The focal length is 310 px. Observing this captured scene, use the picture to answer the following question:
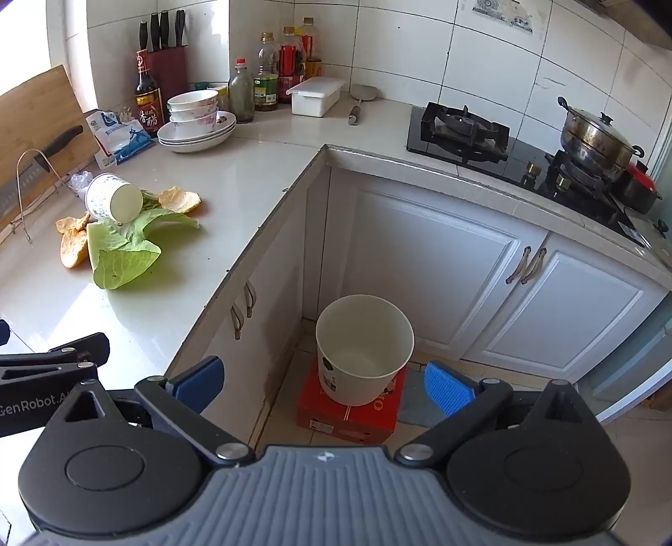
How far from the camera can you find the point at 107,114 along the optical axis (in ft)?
1.659

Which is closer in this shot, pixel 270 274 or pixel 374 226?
pixel 270 274

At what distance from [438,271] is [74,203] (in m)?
0.924

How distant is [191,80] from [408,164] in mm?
637

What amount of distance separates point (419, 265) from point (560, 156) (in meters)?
0.602

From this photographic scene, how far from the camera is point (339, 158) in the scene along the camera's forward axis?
648 mm

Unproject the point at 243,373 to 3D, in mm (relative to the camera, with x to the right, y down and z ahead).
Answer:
(-194, 198, 704)

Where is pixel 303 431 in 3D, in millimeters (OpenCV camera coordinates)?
(-77, 497, 1010)

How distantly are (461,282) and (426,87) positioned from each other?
694mm

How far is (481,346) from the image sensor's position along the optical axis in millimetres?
1051

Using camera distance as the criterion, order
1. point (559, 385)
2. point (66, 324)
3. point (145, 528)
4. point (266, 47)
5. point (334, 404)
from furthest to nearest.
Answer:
1. point (334, 404)
2. point (266, 47)
3. point (66, 324)
4. point (559, 385)
5. point (145, 528)

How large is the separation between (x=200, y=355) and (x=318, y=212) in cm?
60.0

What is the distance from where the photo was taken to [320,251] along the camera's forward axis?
949 mm

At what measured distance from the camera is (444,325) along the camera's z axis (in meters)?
1.015

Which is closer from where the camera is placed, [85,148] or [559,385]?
[559,385]

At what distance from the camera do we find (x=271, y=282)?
73.6 cm

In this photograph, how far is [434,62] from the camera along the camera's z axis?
2.684ft

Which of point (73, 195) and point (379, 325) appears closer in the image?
point (73, 195)

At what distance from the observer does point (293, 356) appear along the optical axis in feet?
3.957

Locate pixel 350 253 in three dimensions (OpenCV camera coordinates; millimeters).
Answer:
(73, -104, 918)

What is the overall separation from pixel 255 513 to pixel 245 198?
48.0 centimetres

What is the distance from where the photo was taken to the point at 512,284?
2.632 ft

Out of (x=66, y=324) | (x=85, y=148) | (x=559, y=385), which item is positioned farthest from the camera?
(x=85, y=148)
